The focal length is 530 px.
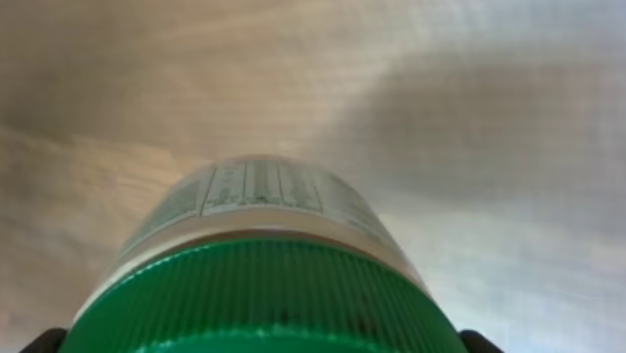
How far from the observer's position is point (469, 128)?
0.766ft

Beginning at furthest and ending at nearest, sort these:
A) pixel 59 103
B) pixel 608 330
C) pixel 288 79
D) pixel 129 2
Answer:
1. pixel 59 103
2. pixel 129 2
3. pixel 288 79
4. pixel 608 330

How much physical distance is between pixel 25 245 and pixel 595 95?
1.257 ft

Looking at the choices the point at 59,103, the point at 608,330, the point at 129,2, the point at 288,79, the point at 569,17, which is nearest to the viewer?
the point at 569,17

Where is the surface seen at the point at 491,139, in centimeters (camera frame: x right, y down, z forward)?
(7.5, -1.6, 23.1)

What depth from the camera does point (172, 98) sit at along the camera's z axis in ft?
0.975

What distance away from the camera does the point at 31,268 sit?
0.392 meters

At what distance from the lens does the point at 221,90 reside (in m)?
0.282

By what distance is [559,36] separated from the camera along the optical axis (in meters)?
0.211

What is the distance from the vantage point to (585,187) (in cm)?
22.0

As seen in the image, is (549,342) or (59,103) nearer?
(549,342)

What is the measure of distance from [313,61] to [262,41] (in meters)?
0.030

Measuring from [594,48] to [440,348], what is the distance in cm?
17.8

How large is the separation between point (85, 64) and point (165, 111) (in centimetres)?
6.8

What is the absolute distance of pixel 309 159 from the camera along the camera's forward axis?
0.269 meters

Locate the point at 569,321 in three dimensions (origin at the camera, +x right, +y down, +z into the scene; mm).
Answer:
(109, 61, 235)

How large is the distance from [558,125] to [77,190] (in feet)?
0.952

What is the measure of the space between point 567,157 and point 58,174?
30.9 centimetres

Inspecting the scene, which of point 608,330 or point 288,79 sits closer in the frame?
point 608,330

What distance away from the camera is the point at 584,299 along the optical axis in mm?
231

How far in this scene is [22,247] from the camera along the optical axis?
1.285 ft

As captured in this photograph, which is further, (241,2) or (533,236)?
(241,2)

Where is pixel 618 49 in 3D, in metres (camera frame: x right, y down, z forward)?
(0.113, -0.047, 0.204)
